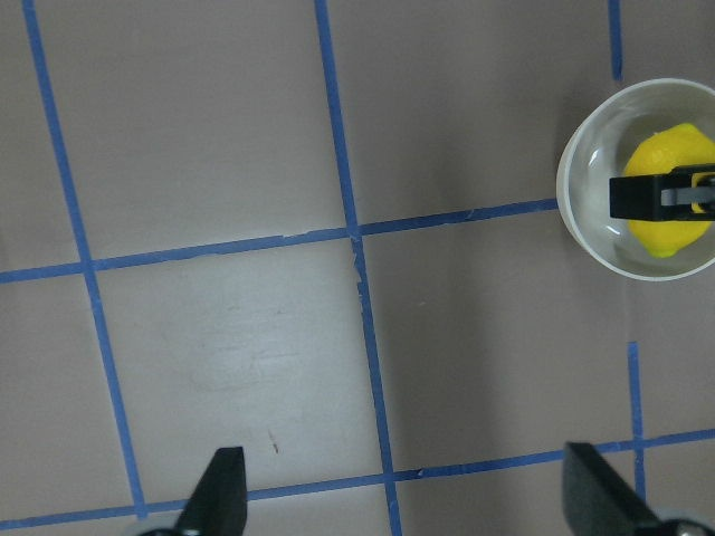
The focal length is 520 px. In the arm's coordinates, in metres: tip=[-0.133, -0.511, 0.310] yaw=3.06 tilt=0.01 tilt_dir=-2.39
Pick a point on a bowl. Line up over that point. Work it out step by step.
Bowl: pixel (649, 106)
Going straight down, the gripper lands at: (373, 298)
Offset right in the picture: about 0.234 m
Offset up in the picture: about 0.160 m
Picture right, in the arm's axes = (cos(yaw), sin(yaw)) = (cos(3.06), sin(3.06)) = (-0.997, 0.082)
Picture up, in the arm's axes = (-sin(yaw), cos(yaw)) = (-0.082, -0.997)
Move = offset right * picture right + offset up * picture up = 0.234 * (-0.997, 0.082) + 0.160 * (-0.082, -0.997) = (-0.246, -0.140) m
New position = tip + move = (-0.133, -0.511) + (-0.246, -0.140) = (-0.379, -0.651) m
Distance to move = sqrt((-0.246)^2 + (-0.140)^2) = 0.283 m
Lined up to begin with (within 0.02 m)? 0.283 >= 0.02, so no
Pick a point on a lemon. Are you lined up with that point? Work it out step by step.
Lemon: pixel (678, 145)
Going straight down, the gripper lands at: (373, 298)
Offset right in the picture: about 0.234 m
Offset up in the picture: about 0.122 m
Picture right, in the arm's axes = (cos(yaw), sin(yaw)) = (cos(3.06), sin(3.06)) = (-0.997, 0.082)
Picture up, in the arm's axes = (-sin(yaw), cos(yaw)) = (-0.082, -0.997)
Move = offset right * picture right + offset up * picture up = 0.234 * (-0.997, 0.082) + 0.122 * (-0.082, -0.997) = (-0.243, -0.102) m
New position = tip + move = (-0.133, -0.511) + (-0.243, -0.102) = (-0.376, -0.613) m
Distance to move = sqrt((-0.243)^2 + (-0.102)^2) = 0.264 m
Lined up (within 0.02 m)? 0.264 >= 0.02, so no
